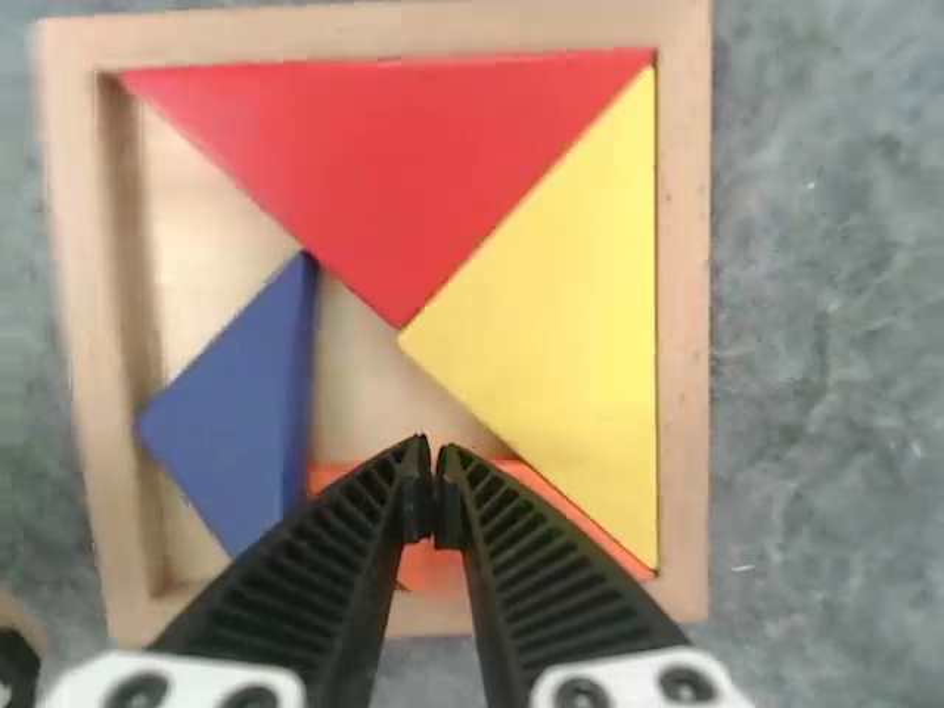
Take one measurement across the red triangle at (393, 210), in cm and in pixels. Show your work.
True size ~ 4.8 cm
Endpoints: (387, 61), (398, 326)
Apparent size = sqrt((398 - 387)**2 + (326 - 61)**2) = 265 px
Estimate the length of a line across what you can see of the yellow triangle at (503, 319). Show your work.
True size ~ 4.6 cm
Endpoints: (413, 320), (655, 318)
Apparent size = sqrt((655 - 413)**2 + (320 - 318)**2) = 242 px
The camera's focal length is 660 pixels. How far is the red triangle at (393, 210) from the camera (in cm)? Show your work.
Depth = focal length * true size / apparent size = 660 * 4.8 / 265 = 12.0 cm
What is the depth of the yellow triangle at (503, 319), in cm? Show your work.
Depth = focal length * true size / apparent size = 660 * 4.6 / 242 = 12.5 cm
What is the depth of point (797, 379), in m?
0.136
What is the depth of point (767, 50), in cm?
12.8
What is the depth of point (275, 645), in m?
0.080
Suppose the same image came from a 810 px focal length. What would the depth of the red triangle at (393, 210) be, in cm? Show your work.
Depth = focal length * true size / apparent size = 810 * 4.8 / 265 = 14.7 cm
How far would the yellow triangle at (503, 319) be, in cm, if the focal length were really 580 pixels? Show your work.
Depth = focal length * true size / apparent size = 580 * 4.6 / 242 = 11.0 cm
